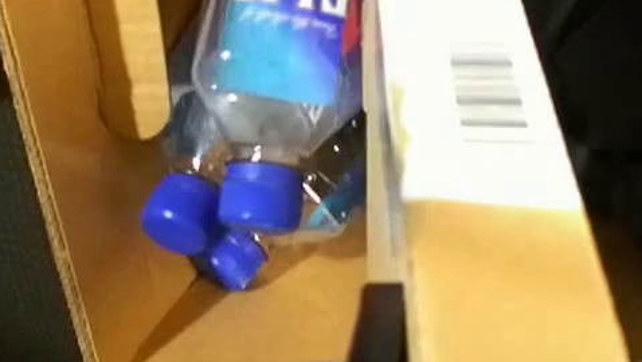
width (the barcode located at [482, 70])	0.012m
